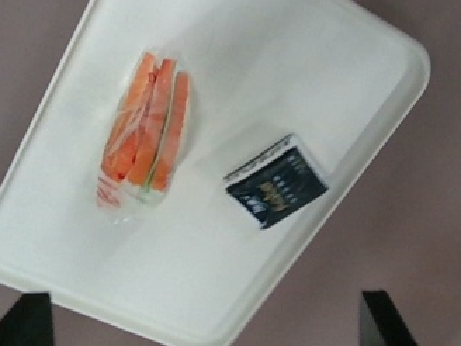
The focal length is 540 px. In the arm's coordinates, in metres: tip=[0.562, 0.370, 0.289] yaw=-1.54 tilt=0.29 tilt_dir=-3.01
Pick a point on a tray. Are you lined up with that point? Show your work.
Tray: pixel (253, 27)
Where the gripper would land: (221, 27)
Offset right in the picture: about 0.025 m
Offset up in the picture: about -0.001 m
Picture right, in the arm's axes = (cos(yaw), sin(yaw)) = (cos(-1.54), sin(-1.54)) = (0.031, -1.000)
Picture up, in the arm's axes = (-sin(yaw), cos(yaw)) = (1.000, 0.031)
Move = offset right * picture right + offset up * picture up = 0.025 * (0.031, -1.000) + (-0.001) * (1.000, 0.031) = (0.000, -0.025) m
Target = tip + move = (0.562, 0.370) + (0.000, -0.025) = (0.562, 0.345) m
Distance to move = sqrt(0.000^2 + (-0.025)^2) = 0.025 m
Lined up (within 0.02 m)? 0.025 >= 0.02, so no
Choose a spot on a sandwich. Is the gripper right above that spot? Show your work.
Sandwich: pixel (146, 131)
Where the gripper would land: (221, 27)
Offset right in the picture: about -0.054 m
Offset up in the picture: about -0.052 m
Picture right, in the arm's axes = (cos(yaw), sin(yaw)) = (cos(-1.54), sin(-1.54)) = (0.031, -1.000)
Picture up, in the arm's axes = (-sin(yaw), cos(yaw)) = (1.000, 0.031)
Move = offset right * picture right + offset up * picture up = -0.054 * (0.031, -1.000) + (-0.052) * (1.000, 0.031) = (-0.054, 0.052) m
Target = tip + move = (0.562, 0.370) + (-0.054, 0.052) = (0.508, 0.422) m
Distance to move = sqrt((-0.054)^2 + 0.052^2) = 0.075 m
Lined up (within 0.02 m)? 0.075 >= 0.02, so no
